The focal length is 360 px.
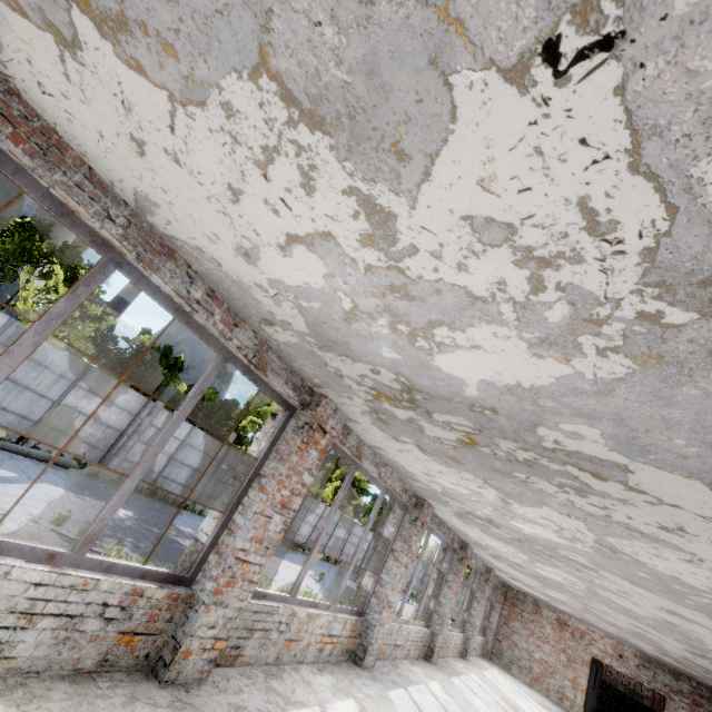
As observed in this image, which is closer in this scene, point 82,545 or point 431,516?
point 82,545

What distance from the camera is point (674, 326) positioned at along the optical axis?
1415 millimetres

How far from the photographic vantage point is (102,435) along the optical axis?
15891 millimetres

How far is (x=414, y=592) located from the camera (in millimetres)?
41031

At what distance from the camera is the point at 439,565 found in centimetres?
1083

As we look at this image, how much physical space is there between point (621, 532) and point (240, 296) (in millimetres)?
4487

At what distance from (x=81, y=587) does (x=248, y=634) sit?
2.36 m

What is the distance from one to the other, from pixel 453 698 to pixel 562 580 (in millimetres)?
3525

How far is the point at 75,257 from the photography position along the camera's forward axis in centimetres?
1734

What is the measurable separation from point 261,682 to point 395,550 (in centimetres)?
365

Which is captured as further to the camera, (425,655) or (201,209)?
(425,655)

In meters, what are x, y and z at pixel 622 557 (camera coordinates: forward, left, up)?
(4.44, -3.32, -2.52)

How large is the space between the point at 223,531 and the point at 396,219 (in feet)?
12.8

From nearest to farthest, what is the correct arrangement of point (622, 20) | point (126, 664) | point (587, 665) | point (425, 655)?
point (622, 20) < point (126, 664) < point (425, 655) < point (587, 665)

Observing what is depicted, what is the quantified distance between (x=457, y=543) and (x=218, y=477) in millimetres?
15379

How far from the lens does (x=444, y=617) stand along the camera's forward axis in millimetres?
10031

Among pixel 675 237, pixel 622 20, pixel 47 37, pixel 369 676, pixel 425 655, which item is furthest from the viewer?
pixel 425 655

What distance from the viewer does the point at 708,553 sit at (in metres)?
3.10

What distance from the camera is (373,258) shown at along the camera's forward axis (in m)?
1.93

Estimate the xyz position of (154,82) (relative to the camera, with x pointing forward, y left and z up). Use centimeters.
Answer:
(162, 92, 124)

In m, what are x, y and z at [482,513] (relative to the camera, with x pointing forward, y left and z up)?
(6.18, -2.19, -2.73)

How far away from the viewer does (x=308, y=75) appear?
126 centimetres

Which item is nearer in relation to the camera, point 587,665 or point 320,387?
point 320,387
